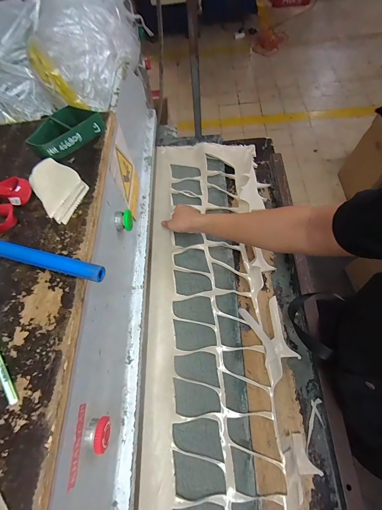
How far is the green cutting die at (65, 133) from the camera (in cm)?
39.2
